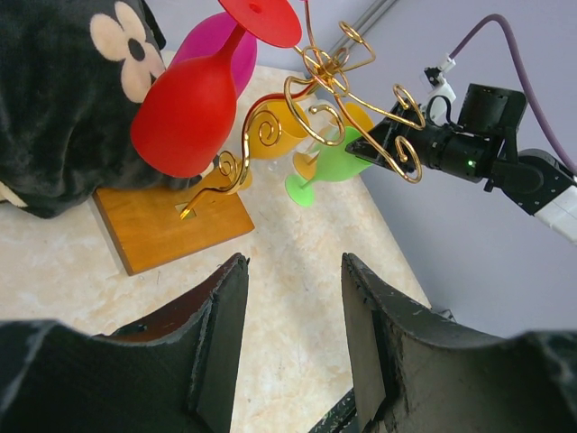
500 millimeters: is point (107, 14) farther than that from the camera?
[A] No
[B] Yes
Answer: [A]
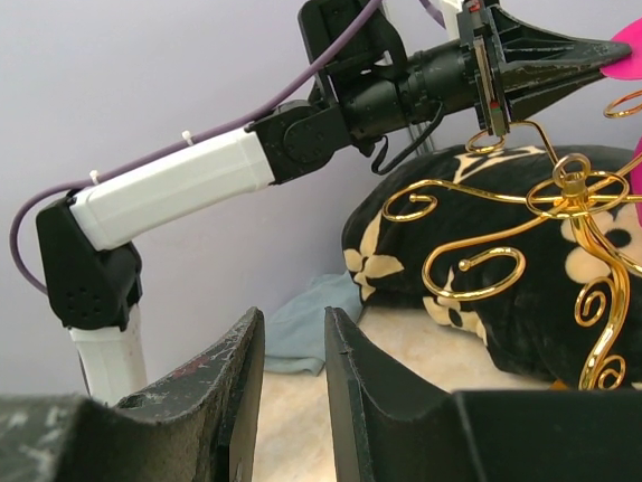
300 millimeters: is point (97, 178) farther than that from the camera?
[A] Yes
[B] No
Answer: [A]
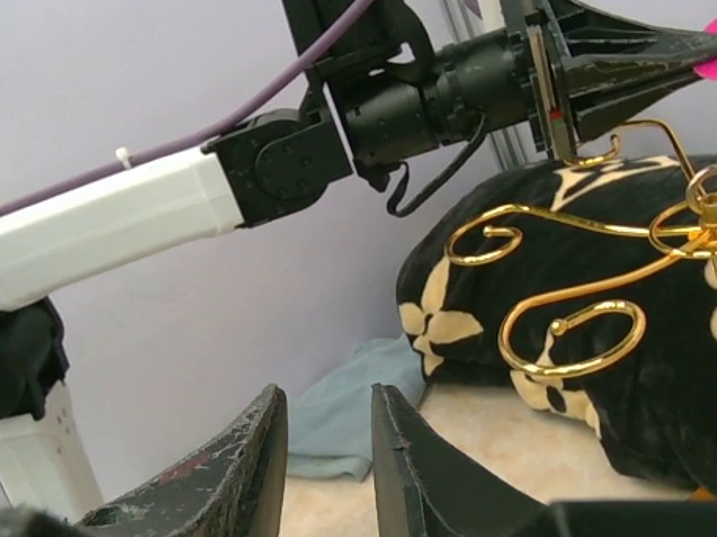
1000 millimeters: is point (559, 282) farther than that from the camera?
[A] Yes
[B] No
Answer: [B]
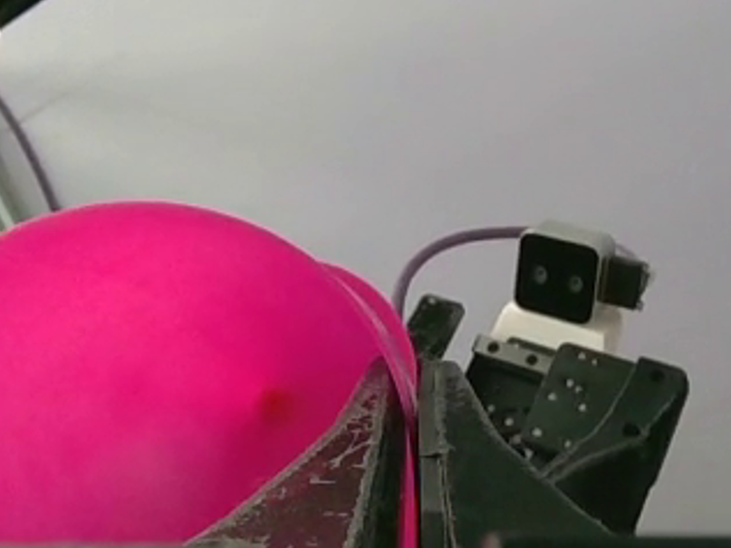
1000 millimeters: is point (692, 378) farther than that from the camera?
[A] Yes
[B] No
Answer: [B]
